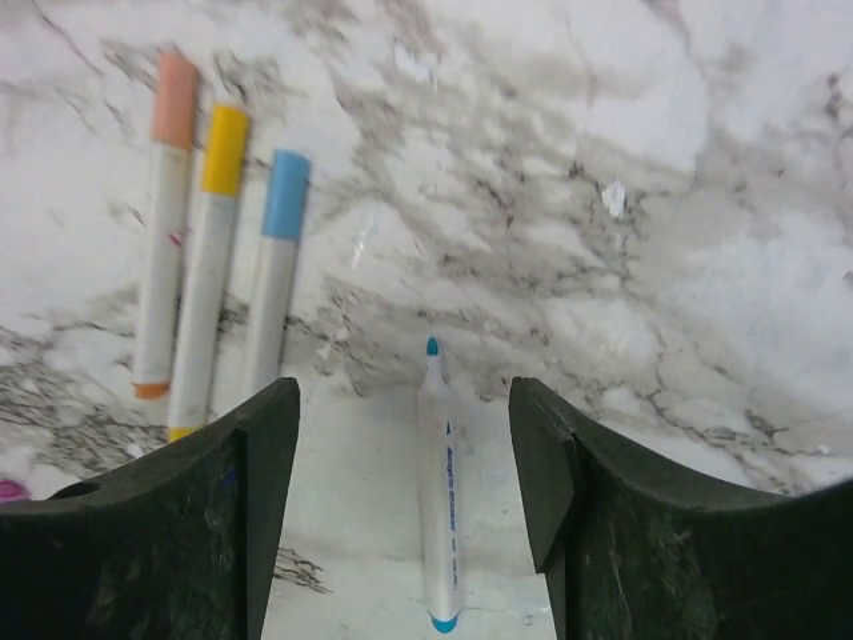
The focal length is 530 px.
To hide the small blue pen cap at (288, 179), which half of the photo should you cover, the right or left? left
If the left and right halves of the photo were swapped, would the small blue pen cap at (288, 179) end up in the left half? no
